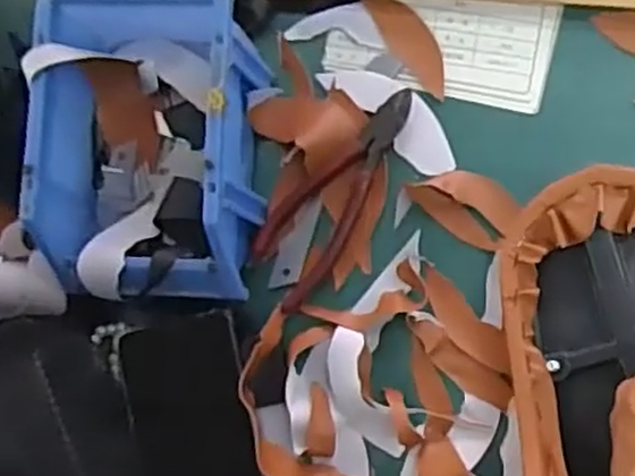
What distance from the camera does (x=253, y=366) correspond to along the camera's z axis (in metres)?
0.500

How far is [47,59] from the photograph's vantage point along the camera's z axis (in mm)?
540

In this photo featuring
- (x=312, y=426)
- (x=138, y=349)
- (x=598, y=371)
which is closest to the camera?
(x=598, y=371)

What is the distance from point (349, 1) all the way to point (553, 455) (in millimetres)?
333

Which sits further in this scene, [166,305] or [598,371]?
[166,305]

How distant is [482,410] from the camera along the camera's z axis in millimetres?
478

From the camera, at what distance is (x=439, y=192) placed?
19.76 inches

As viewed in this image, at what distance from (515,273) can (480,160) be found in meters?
0.099

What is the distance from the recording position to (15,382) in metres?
0.507

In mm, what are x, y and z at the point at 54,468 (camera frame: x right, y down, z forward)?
(-152, 139, 492)

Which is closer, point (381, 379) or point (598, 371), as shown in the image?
point (598, 371)

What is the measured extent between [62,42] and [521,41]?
0.290 metres

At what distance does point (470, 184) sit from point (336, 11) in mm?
153

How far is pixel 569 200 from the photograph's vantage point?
444 millimetres

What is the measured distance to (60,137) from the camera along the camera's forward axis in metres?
0.534

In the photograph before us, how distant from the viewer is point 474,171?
0.512m

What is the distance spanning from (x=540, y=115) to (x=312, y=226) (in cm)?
16.8

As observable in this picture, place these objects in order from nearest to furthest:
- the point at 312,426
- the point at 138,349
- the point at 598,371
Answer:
the point at 598,371 → the point at 312,426 → the point at 138,349

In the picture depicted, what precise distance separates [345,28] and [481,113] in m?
0.110

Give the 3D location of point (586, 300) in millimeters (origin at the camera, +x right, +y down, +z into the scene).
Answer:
(159, 36, 437)

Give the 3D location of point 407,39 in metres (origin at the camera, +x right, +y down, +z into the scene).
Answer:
(0.064, -0.132, 0.539)

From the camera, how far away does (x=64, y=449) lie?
0.492 metres
